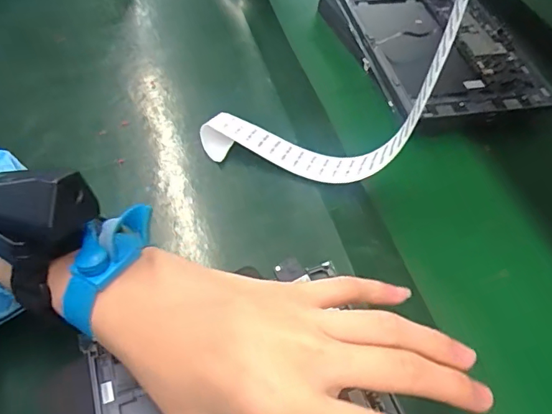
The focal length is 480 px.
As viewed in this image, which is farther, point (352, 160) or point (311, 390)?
point (352, 160)

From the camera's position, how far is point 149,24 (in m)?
0.566

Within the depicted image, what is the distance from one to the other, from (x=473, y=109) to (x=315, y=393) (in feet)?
1.141

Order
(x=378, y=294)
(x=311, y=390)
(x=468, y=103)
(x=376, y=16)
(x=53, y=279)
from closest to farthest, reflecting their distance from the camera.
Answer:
(x=311, y=390), (x=53, y=279), (x=378, y=294), (x=468, y=103), (x=376, y=16)

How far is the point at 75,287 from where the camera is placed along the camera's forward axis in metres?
0.243

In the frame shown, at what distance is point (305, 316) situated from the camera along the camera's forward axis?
24.9 centimetres

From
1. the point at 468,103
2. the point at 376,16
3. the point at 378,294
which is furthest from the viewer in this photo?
the point at 376,16

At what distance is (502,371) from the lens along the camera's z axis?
44.8 cm

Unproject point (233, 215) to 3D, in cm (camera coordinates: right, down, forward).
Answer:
(-3.6, 0.6, 39.8)

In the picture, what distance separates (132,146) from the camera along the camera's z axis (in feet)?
1.436

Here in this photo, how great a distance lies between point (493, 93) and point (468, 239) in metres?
0.164

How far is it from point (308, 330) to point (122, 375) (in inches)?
5.05

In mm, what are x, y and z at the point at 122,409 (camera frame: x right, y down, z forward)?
(-90, 118, 286)

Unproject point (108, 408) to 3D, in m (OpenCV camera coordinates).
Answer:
(-0.098, 0.118, 0.285)

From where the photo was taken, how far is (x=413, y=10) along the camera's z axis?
577mm

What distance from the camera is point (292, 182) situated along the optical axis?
0.417m

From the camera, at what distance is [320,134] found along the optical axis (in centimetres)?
48.8

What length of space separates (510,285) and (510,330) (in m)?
0.041

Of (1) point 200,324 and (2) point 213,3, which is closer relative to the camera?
(1) point 200,324

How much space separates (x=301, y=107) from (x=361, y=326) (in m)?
0.284

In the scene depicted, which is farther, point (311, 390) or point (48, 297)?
point (48, 297)

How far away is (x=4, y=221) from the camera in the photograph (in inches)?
9.13

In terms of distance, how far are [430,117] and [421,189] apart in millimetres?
85
